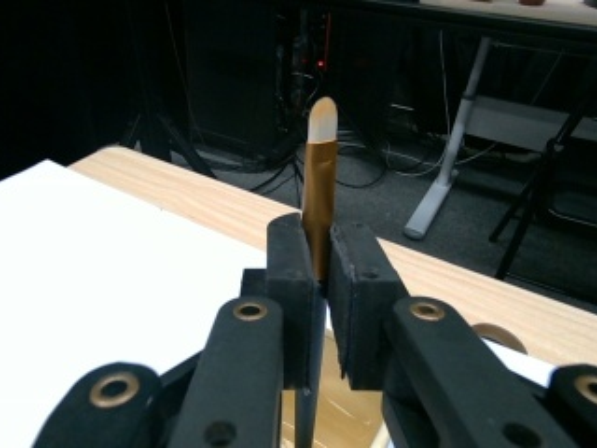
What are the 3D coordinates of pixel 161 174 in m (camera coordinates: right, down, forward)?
(-0.181, -0.065, 0.525)

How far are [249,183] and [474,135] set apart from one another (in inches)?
33.41

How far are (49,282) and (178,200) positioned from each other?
17.4cm

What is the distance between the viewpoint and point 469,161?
1.82m

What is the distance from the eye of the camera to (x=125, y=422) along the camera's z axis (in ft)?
0.16

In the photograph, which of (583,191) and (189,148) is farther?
(189,148)

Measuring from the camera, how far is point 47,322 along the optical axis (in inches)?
12.35

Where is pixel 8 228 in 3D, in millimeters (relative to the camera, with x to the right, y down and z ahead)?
(-296, 5, 397)

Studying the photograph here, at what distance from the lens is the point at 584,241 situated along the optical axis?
143.9 centimetres

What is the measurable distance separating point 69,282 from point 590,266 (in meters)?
1.52

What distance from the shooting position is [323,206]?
9.9cm

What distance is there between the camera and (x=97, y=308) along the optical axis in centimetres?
32.6

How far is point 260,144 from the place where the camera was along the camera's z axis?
160.5 centimetres

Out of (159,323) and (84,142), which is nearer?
(159,323)

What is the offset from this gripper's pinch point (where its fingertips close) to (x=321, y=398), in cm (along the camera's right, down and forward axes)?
(0.9, 9.1, 11.4)

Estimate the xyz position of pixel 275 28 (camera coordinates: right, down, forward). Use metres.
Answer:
(-0.079, -0.652, 1.348)

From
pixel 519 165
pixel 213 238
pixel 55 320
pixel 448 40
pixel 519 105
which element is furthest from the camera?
pixel 519 165

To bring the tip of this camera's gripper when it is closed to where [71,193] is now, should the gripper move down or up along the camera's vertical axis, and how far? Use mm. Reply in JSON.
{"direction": "up", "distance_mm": 42}

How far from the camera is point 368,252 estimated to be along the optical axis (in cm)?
8.7

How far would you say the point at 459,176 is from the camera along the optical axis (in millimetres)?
1727

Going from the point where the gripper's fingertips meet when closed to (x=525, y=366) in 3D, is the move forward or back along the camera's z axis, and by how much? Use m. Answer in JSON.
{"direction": "forward", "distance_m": 0.186}

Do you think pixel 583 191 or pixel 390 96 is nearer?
pixel 583 191

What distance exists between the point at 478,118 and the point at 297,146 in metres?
0.71

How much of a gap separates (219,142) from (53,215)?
1.27 meters

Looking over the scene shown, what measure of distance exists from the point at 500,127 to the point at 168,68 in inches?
45.40

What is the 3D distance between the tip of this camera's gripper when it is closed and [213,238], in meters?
0.30

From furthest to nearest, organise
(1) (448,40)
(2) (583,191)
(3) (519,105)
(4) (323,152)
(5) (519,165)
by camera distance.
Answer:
(5) (519,165)
(1) (448,40)
(3) (519,105)
(2) (583,191)
(4) (323,152)
